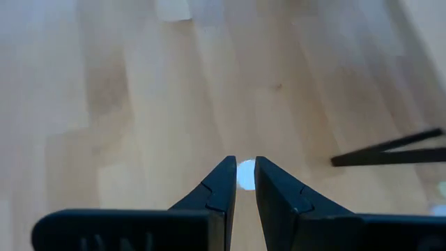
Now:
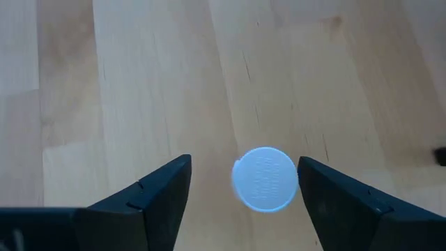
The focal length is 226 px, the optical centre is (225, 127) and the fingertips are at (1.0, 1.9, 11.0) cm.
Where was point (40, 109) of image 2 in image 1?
[91, 141]
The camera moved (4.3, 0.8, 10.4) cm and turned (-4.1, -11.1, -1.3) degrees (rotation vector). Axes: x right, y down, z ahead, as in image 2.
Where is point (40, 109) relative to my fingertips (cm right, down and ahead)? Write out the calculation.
Match in image 1: (91, 141)
Lens distortion: small
Without the rotation = (91, 141) rotated by (4.1, 11.1, 1.3) degrees = (145, 122)
Disparity in x = 145 - 40 = 105 px
Pixels from centre = 145 - 225 = -80 px
Depth = (focal length * move right - pixels from centre * move ahead) / disparity = (226 * 4.3 - (-80) * 10.4) / 105 = (971.8 - (-832)) / 105 = 1803.8 / 105 = 17.2 cm
Right of the camera ≈ -14.3 cm
Down from the camera ≈ -1.4 cm
Offset = (right, down, depth) - fingertips = (-14.3, -1.4, 17.2) - (1.0, 1.9, 11.0) = (-15.3, -3.3, 6.2) cm
Is that point where the fingertips would close? no
